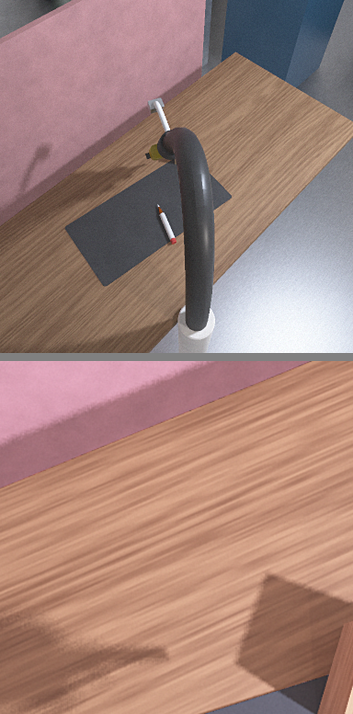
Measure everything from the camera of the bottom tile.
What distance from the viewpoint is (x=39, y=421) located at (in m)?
0.496

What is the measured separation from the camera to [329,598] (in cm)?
22.4

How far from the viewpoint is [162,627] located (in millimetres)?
235

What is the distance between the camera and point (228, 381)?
54.7 cm

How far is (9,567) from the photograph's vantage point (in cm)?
26.1

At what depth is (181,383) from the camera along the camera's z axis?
0.520 meters

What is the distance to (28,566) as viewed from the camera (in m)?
0.260

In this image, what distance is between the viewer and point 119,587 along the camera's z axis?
24.6 cm
